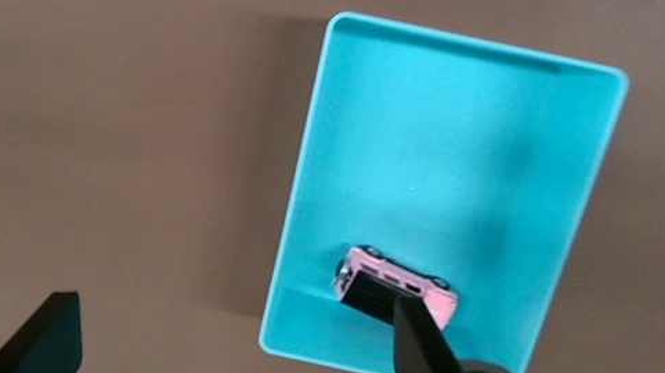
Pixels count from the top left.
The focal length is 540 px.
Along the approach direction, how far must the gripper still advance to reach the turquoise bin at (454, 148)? roughly 35.0 centimetres
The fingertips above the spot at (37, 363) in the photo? yes
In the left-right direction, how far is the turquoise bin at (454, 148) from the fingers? 18.5 centimetres right
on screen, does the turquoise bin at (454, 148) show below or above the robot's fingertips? above
